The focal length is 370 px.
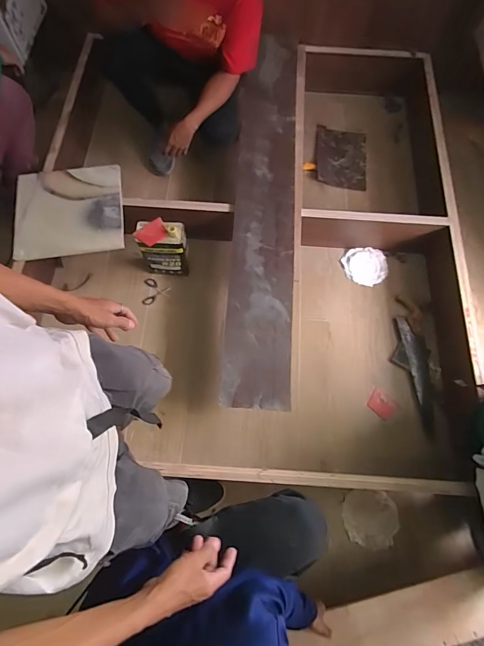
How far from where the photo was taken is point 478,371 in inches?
48.31

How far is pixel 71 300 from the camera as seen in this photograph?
0.578 m

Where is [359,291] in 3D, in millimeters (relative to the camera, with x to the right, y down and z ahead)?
(493, -133, 1552)

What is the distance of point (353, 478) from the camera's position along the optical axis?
1.084m

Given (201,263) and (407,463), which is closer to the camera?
(407,463)

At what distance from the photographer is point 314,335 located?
1.493 meters

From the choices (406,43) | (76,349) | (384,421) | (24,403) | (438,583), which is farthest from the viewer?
(406,43)

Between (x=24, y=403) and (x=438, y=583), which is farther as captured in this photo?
(x=438, y=583)

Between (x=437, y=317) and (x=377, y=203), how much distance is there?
90.2 centimetres

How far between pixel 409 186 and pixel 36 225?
5.962 ft

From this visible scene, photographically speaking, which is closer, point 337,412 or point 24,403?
point 24,403

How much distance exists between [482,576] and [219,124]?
5.755ft

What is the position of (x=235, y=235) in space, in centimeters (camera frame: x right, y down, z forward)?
(-2.3, -32.8, 139.4)

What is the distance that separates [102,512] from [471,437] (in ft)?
3.816

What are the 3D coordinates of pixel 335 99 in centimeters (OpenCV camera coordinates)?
(50.3, -120.4, 200.1)

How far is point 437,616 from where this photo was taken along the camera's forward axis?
988 millimetres

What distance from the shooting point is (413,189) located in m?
2.000

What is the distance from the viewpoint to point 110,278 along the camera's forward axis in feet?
5.098

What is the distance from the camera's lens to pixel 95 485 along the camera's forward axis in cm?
45.1

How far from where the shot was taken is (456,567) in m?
1.134

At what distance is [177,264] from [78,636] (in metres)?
1.227

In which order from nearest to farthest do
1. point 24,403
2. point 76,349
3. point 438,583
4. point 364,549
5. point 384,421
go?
point 24,403 < point 76,349 < point 438,583 < point 364,549 < point 384,421

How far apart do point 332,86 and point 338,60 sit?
118 millimetres
